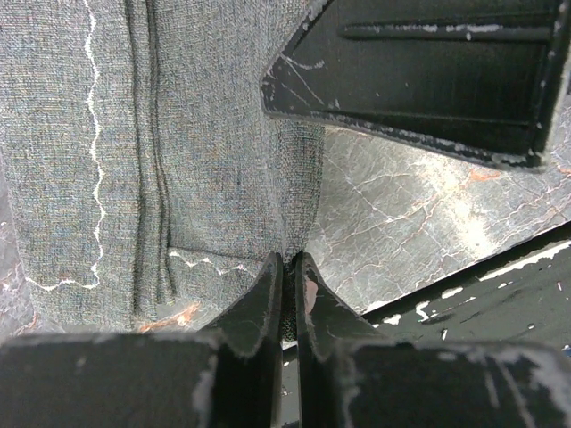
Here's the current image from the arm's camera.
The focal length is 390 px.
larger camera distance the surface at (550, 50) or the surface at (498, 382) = The surface at (550, 50)
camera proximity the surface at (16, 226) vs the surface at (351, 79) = The surface at (351, 79)
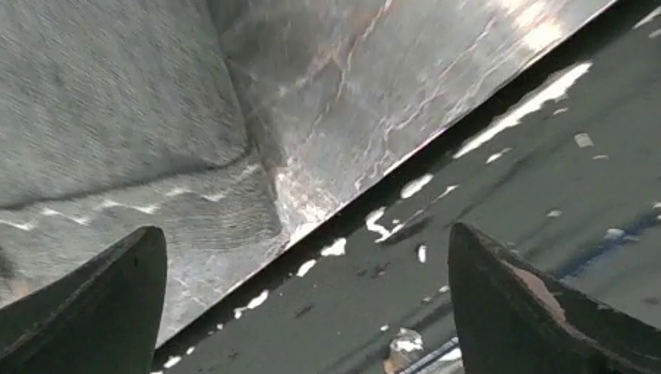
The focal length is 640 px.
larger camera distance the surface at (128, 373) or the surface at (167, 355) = The surface at (167, 355)
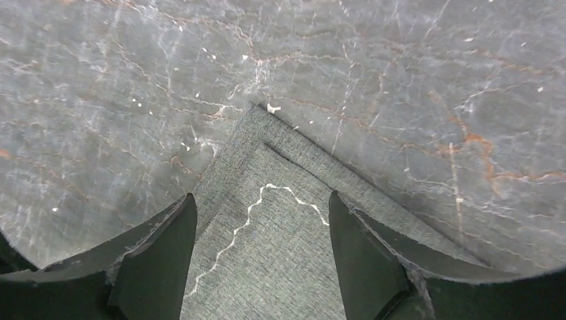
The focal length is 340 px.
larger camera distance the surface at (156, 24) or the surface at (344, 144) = The surface at (156, 24)
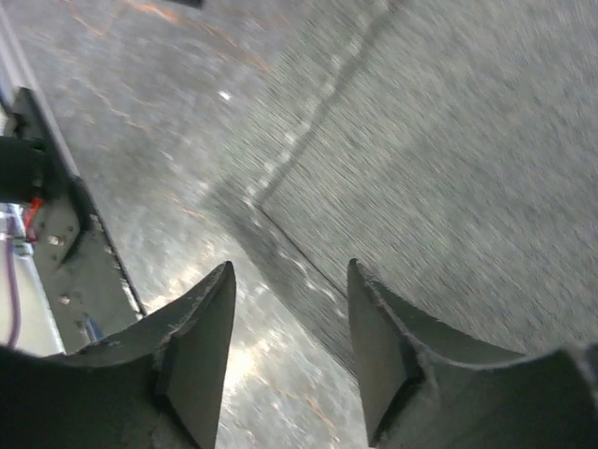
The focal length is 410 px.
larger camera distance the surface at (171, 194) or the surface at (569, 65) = The surface at (171, 194)
